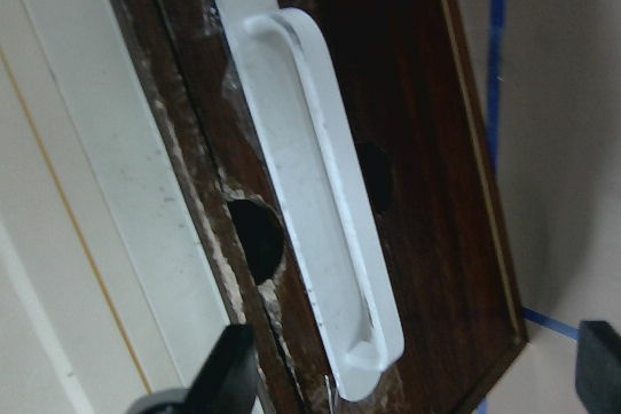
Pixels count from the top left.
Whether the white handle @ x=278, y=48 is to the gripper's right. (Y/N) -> N
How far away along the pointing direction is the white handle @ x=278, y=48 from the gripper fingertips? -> ~81 mm
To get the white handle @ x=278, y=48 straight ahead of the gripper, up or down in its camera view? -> up
